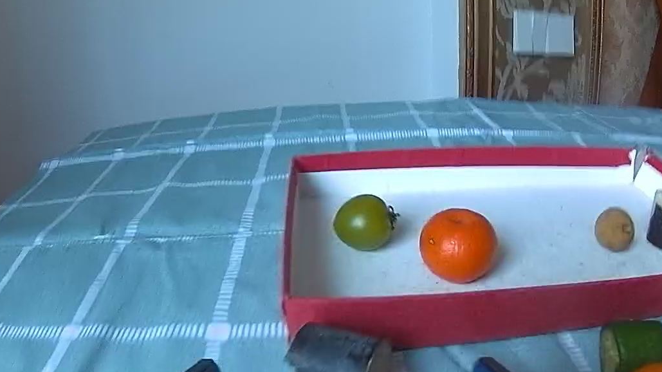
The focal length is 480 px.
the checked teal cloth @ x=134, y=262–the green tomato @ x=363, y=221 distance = 157 mm
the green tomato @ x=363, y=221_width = 35 mm
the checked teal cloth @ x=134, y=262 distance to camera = 304 mm
